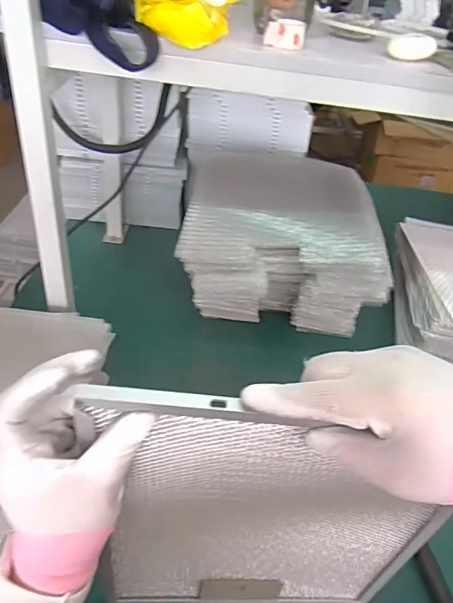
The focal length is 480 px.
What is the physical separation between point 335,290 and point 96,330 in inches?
13.58

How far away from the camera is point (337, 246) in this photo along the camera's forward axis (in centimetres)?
66.2

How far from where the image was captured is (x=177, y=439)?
0.320m

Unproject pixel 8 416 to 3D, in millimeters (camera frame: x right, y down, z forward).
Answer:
(-120, 64, 264)

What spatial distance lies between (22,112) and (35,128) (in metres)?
0.021

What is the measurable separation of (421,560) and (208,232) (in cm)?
50.0

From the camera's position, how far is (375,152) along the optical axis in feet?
8.329

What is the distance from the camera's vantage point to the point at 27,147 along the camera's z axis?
0.570 metres

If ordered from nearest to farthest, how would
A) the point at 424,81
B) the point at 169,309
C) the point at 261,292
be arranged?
the point at 424,81
the point at 261,292
the point at 169,309

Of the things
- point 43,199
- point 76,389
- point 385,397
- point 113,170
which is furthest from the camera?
point 113,170

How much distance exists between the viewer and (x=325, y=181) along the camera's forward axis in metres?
0.805

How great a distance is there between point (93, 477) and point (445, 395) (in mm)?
205

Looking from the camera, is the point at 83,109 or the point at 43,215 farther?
the point at 83,109

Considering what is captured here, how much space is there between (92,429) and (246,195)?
0.558m

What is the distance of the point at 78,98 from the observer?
891 millimetres

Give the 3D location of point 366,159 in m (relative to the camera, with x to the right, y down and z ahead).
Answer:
(0.764, -0.773, 2.609)

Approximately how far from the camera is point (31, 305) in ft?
2.803

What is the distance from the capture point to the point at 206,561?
1.565ft

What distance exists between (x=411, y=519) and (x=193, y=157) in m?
0.836

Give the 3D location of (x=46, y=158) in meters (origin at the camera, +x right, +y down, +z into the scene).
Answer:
(-0.219, -0.174, 0.582)

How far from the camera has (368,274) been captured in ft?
2.152

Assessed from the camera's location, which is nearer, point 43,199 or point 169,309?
point 43,199

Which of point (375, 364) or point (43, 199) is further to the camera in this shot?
point (43, 199)
